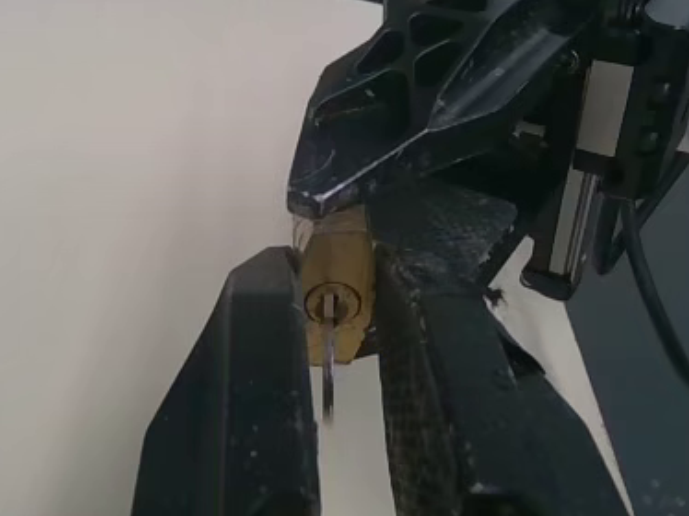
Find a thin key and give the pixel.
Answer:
(328, 378)

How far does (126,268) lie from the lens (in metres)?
0.286

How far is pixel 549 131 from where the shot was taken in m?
0.145

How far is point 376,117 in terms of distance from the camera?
0.098 m

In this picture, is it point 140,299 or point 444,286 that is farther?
point 140,299

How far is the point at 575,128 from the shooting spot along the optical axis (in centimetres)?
14.3

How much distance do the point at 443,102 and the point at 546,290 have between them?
8.4 cm

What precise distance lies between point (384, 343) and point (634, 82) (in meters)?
0.080

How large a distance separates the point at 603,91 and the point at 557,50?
22 mm

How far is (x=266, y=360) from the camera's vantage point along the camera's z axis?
72 mm

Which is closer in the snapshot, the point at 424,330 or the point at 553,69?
the point at 424,330

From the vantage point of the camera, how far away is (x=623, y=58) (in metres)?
0.131

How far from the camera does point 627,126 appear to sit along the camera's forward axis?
0.459ft

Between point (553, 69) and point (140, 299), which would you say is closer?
point (553, 69)

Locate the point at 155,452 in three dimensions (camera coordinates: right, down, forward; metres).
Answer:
(-0.017, 0.017, 0.065)

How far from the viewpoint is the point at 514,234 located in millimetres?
144

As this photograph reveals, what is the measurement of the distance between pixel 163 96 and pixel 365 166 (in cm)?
31.4

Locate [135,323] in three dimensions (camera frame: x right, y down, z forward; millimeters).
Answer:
(-78, 24, 267)
